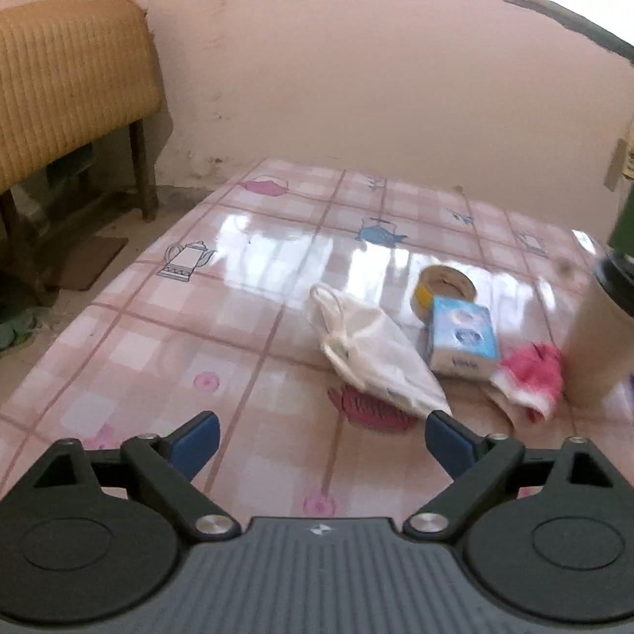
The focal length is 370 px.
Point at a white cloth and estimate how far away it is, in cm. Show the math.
Pixel: (364, 344)
Endpoints: (317, 283), (418, 416)
Size in the image = sqrt((418 - 317)**2 + (416 - 283)**2) = 167 px
Physical size ~ 11.5 cm
Depth = focal length * physical size / size in the image = 370 * 11.5 / 167 = 25.5 cm
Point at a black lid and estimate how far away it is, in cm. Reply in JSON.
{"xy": [632, 283], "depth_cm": 18.7}
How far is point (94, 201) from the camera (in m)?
1.07
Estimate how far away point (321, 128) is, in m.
1.01
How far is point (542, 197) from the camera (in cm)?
101.4
